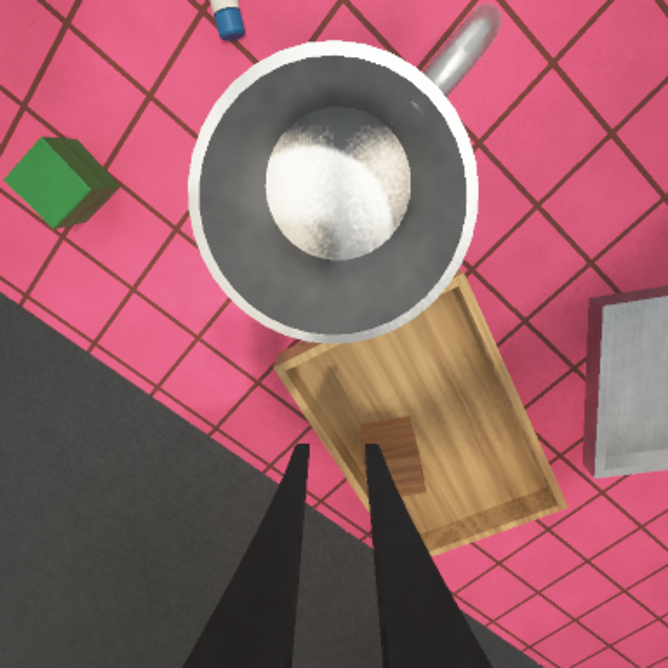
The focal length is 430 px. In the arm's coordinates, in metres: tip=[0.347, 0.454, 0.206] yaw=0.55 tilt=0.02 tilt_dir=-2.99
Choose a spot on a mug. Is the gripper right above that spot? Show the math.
Mug: pixel (340, 185)
Going straight down, the gripper lands at: (341, 306)
Gap right in the picture ≈ 0.000 m
Gap up in the picture ≈ 0.067 m
Picture right, in the arm's axes = (cos(yaw), sin(yaw)) = (cos(0.55), sin(0.55)) = (0.853, 0.523)
Picture up, in the arm's axes = (-sin(yaw), cos(yaw)) = (-0.523, 0.853)
Move = gap right × picture right + gap up × picture up = 0.000 × (0.853, 0.523) + 0.067 × (-0.523, 0.853) = (-0.035, 0.057) m
New position = tip + move = (0.347, 0.454) + (-0.035, 0.057) = (0.312, 0.511) m
Length of the move = √((-0.035)² + 0.057²) = 0.067 m
Lined up (within 0.02 m)? 0.067 ≥ 0.02, so no
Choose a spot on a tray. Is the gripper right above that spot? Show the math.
Tray: pixel (442, 413)
Going straight down, the gripper lands at: (341, 306)
Gap right in the picture ≈ 0.064 m
Gap up in the picture ≈ -0.070 m
Picture right, in the arm's axes = (cos(yaw), sin(yaw)) = (cos(0.55), sin(0.55)) = (0.853, 0.523)
Picture up, in the arm's axes = (-sin(yaw), cos(yaw)) = (-0.523, 0.853)
Move = gap right × picture right + gap up × picture up = 0.064 × (0.853, 0.523) + (-0.070) × (-0.523, 0.853) = (0.091, -0.026) m
New position = tip + move = (0.347, 0.454) + (0.091, -0.026) = (0.438, 0.428) m
Length of the move = √(0.091² + (-0.026)²) = 0.095 m
Lined up (within 0.02 m)? 0.095 ≥ 0.02, so no
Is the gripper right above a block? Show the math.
Block: pixel (397, 453)
Going straight down, the gripper lands at: (341, 306)
Gap right in the picture ≈ 0.032 m
Gap up in the picture ≈ -0.074 m
Picture right, in the arm's axes = (cos(yaw), sin(yaw)) = (cos(0.55), sin(0.55)) = (0.853, 0.523)
Picture up, in the arm's axes = (-sin(yaw), cos(yaw)) = (-0.523, 0.853)
Move = gap right × picture right + gap up × picture up = 0.032 × (0.853, 0.523) + (-0.074) × (-0.523, 0.853) = (0.066, -0.046) m
New position = tip + move = (0.347, 0.454) + (0.066, -0.046) = (0.413, 0.408) m
Length of the move = √(0.066² + (-0.046)²) = 0.080 m
Lined up (within 0.02 m)? 0.080 ≥ 0.02, so no
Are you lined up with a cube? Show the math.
Cube: pixel (61, 181)
Going straight down, the gripper lands at: (341, 306)
Gap right in the picture ≈ -0.129 m
Gap up in the picture ≈ 0.071 m
Picture right, in the arm's axes = (cos(yaw), sin(yaw)) = (cos(0.55), sin(0.55)) = (0.853, 0.523)
Picture up, in the arm's axes = (-sin(yaw), cos(yaw)) = (-0.523, 0.853)
Move = gap right × picture right + gap up × picture up = -0.129 × (0.853, 0.523) + 0.071 × (-0.523, 0.853) = (-0.147, -0.007) m
New position = tip + move = (0.347, 0.454) + (-0.147, -0.007) = (0.200, 0.447) m
Length of the move = √((-0.147)² + (-0.007)²) = 0.147 m
Lined up (within 0.02 m)? 0.147 ≥ 0.02, so no
